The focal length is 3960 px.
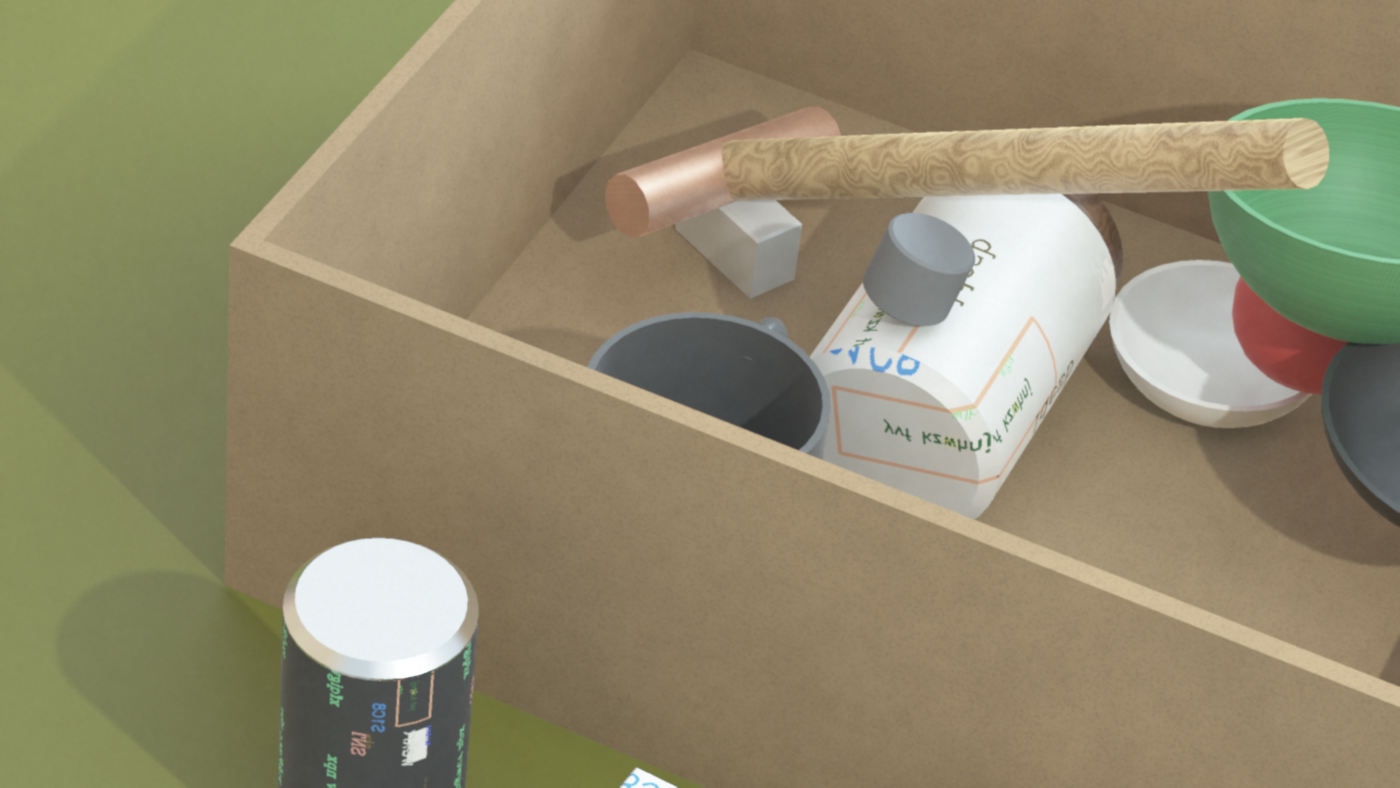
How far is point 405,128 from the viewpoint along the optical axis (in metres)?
1.479

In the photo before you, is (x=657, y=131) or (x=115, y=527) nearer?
(x=115, y=527)

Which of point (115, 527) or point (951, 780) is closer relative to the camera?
point (951, 780)

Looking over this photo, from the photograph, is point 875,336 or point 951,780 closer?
point 951,780

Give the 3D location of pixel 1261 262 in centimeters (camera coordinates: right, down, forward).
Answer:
(20.8, -4.9, 146.7)

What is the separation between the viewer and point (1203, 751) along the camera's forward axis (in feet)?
4.343

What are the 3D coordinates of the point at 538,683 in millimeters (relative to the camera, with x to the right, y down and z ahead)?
(-59, 106, 1454)

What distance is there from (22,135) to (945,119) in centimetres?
39.8

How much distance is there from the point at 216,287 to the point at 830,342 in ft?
0.892

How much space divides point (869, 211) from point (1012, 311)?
0.589 feet

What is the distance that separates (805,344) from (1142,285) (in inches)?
5.58

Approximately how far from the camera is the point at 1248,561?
1557 mm

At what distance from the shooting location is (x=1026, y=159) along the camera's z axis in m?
1.489

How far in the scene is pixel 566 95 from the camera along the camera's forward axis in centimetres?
163.5

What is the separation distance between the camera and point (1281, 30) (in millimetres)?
1621

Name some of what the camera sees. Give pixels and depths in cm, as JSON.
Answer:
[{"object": "hammer", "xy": [963, 164], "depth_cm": 151.4}, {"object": "block", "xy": [748, 243], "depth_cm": 162.9}]

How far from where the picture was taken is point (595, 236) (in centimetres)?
166.6

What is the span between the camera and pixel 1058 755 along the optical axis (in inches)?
53.37
